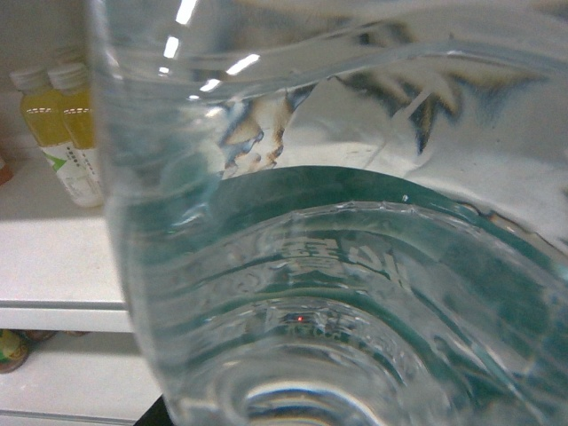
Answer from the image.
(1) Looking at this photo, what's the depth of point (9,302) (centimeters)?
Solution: Its depth is about 38.3cm.
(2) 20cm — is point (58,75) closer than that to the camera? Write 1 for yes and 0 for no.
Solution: 0
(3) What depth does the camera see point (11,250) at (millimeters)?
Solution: I'd say 455mm.
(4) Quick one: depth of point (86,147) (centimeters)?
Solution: Estimated at 41.9cm.
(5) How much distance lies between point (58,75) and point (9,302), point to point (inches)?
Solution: It comes to 9.9in.
